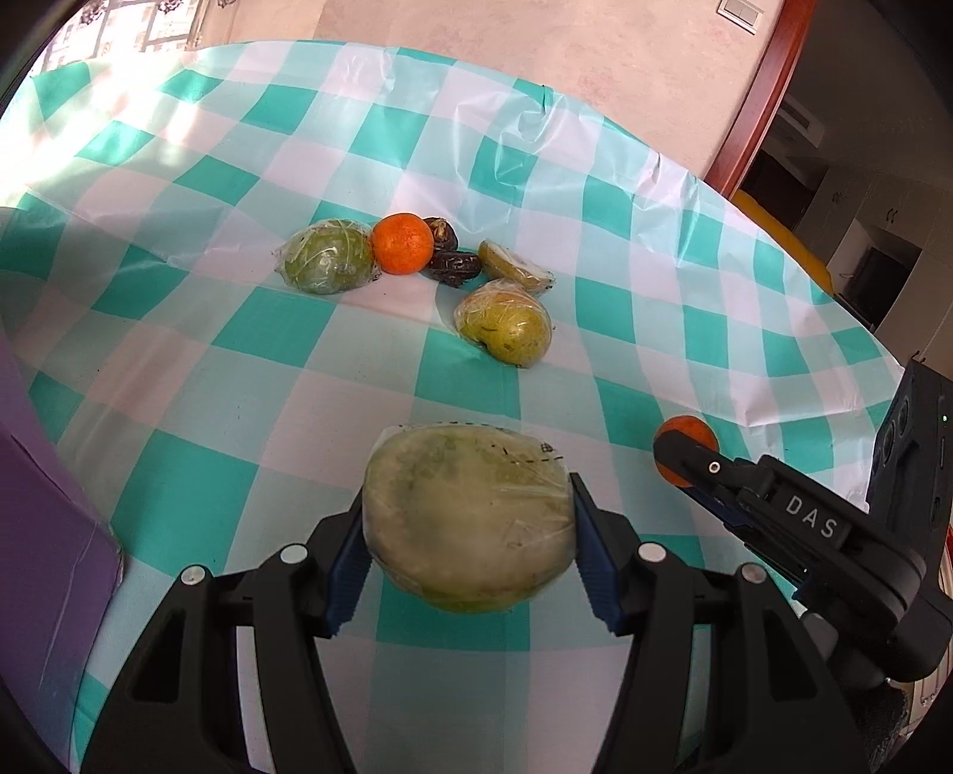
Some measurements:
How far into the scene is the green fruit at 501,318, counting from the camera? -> 8.1 in
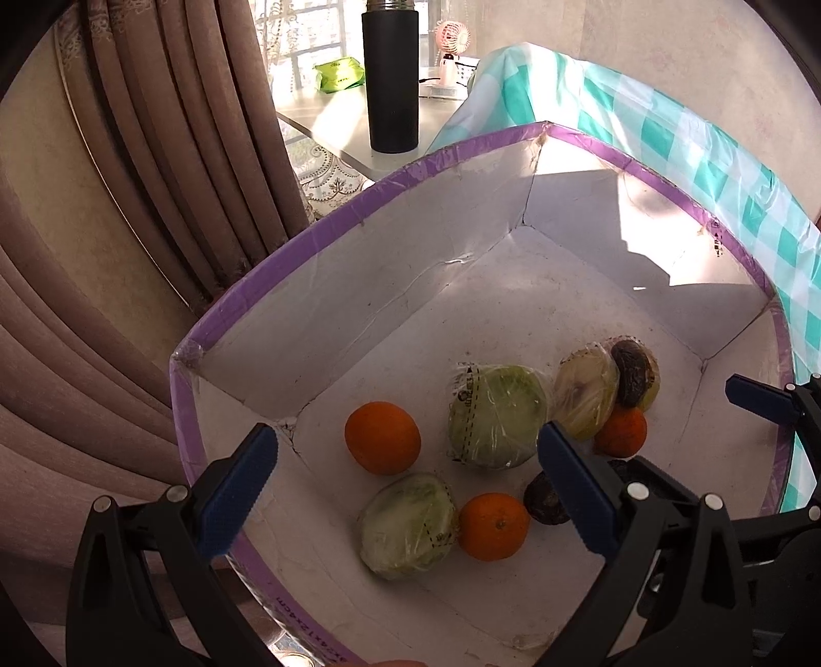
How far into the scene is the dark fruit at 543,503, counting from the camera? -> 6.0 in
